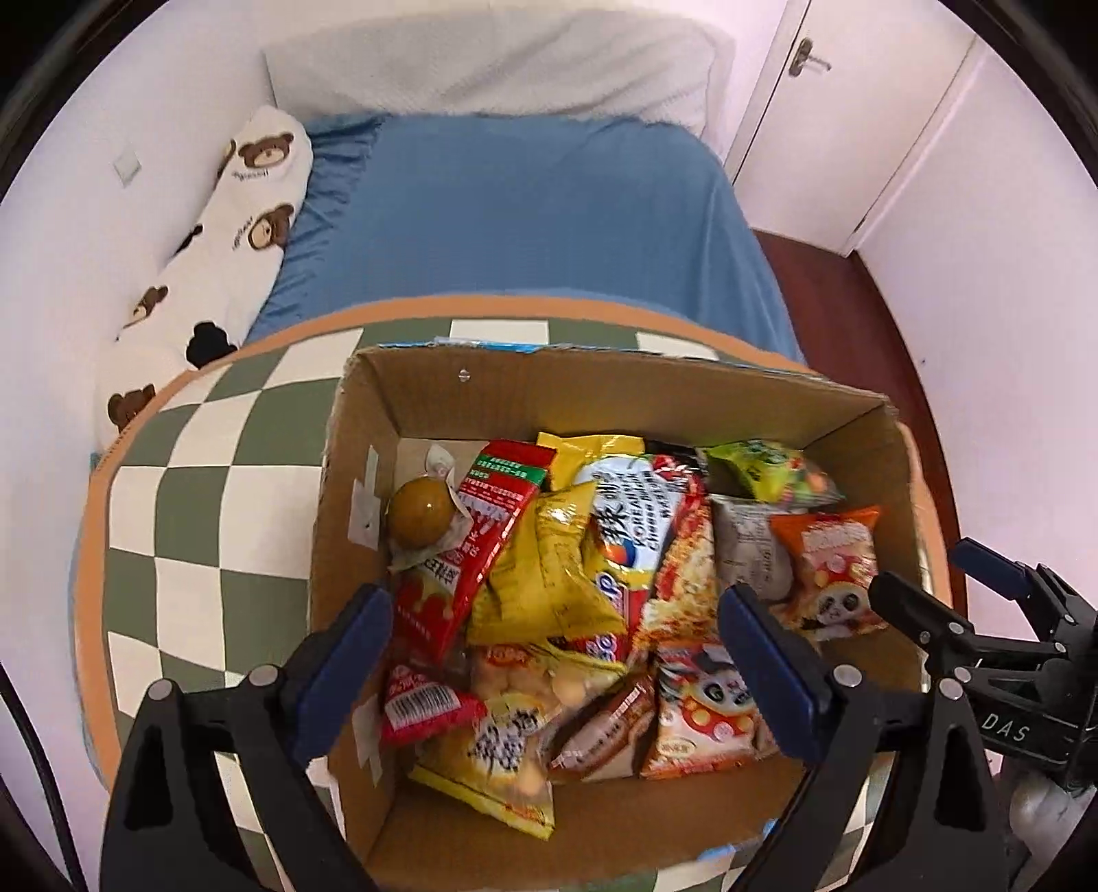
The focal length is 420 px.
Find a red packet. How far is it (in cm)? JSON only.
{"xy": [421, 707], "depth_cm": 18.2}
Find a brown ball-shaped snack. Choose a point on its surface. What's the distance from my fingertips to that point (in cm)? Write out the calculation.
Where the fingertips would meet: at (552, 576), depth ~ 13.1 cm
Brown ball-shaped snack: at (421, 509), depth ~ 22.5 cm
Forward = object depth - fingertip depth = 22.5 - 13.1 = 9.4 cm
Right of the fingertips ~ -7.3 cm
Down from the fingertips ~ -1.1 cm
Distance = sqrt(forward**2 + right**2 + down**2) = sqrt(9.4**2 + (-7.3)**2 + (-1.1)**2) = 12.0 cm
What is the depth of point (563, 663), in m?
0.21
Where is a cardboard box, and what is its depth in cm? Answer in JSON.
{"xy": [402, 398], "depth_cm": 21.1}
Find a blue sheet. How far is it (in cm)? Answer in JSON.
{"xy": [623, 208], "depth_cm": 86.6}
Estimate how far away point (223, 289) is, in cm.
64.9
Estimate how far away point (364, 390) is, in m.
0.19
